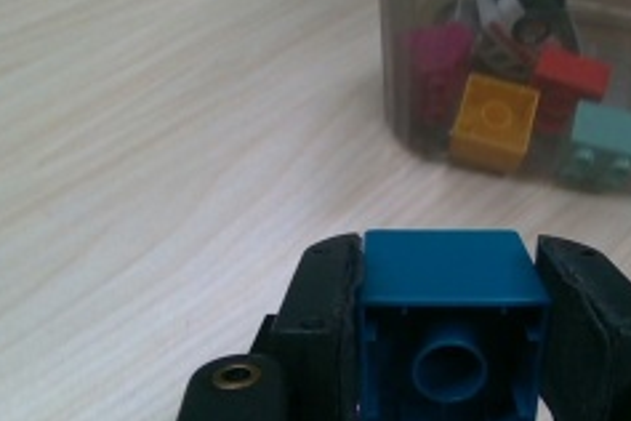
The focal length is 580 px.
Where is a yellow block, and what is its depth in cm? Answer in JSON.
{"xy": [491, 131], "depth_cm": 23.8}
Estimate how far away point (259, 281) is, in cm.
23.4
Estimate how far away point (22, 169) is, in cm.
25.3
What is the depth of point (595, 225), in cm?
25.7
